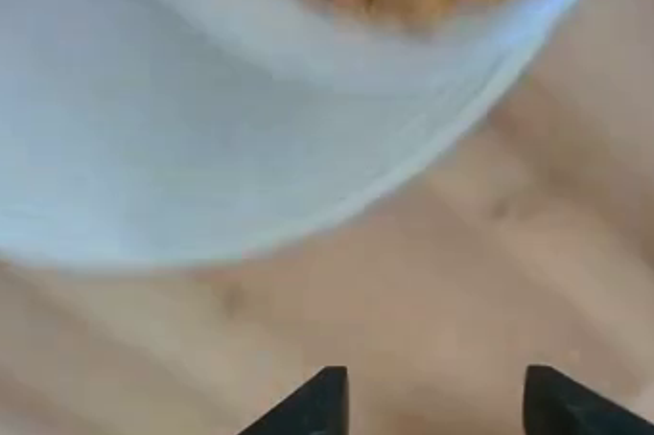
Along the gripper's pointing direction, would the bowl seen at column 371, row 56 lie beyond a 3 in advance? Yes.
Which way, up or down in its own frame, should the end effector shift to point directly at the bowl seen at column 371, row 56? Up.
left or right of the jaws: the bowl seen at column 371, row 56 Left.
